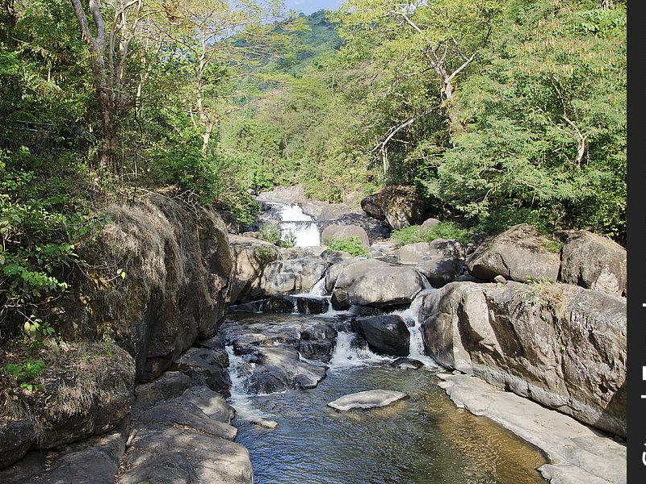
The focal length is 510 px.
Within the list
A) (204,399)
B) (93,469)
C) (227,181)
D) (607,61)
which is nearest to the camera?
(93,469)

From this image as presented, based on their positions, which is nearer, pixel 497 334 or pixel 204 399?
pixel 204 399

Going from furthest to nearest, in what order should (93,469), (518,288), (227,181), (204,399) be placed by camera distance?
(227,181)
(518,288)
(204,399)
(93,469)

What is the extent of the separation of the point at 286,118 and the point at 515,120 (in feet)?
92.1

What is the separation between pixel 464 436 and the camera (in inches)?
343

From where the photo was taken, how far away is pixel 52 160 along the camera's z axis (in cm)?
731

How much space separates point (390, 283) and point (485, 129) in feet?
18.6

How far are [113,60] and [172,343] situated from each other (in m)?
5.22

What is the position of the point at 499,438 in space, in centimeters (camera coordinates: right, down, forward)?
(296, 330, 859)

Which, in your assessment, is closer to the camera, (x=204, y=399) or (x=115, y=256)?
(x=115, y=256)

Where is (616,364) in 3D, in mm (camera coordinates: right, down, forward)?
(4635, 1935, 8162)

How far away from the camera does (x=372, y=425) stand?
9067 mm

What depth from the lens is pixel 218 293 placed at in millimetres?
11781

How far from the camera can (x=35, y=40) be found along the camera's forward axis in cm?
823

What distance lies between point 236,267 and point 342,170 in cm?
1586

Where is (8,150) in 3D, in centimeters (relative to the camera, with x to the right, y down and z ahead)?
(-359, -105, 565)

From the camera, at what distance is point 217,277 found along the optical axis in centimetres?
1177

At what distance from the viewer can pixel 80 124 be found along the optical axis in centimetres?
878

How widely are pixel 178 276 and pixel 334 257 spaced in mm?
11307

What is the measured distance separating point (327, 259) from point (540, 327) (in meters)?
10.9

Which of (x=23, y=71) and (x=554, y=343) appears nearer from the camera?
(x=23, y=71)

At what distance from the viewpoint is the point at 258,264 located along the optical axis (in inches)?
640

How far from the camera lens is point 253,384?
10.6 meters
